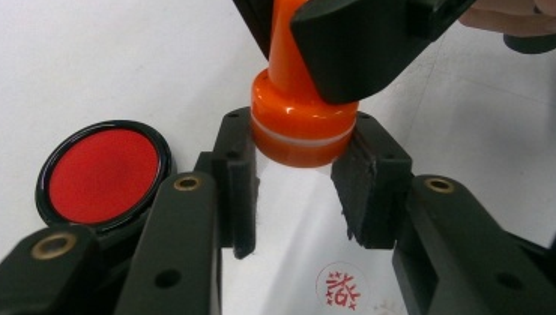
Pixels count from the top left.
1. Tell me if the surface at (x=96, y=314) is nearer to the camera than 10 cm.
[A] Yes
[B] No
A
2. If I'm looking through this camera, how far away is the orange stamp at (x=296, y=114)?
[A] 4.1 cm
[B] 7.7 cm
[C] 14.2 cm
B
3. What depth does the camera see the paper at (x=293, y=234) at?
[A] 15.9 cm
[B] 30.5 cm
A
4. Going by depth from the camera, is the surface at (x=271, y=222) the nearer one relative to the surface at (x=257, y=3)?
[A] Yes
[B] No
B
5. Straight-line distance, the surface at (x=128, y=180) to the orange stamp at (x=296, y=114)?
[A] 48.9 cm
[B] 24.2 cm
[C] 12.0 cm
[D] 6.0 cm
C
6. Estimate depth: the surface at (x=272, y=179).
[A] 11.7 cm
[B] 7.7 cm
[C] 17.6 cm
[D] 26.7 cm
C
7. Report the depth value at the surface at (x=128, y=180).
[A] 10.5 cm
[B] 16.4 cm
B
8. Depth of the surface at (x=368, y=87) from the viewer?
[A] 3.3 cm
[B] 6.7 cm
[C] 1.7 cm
B
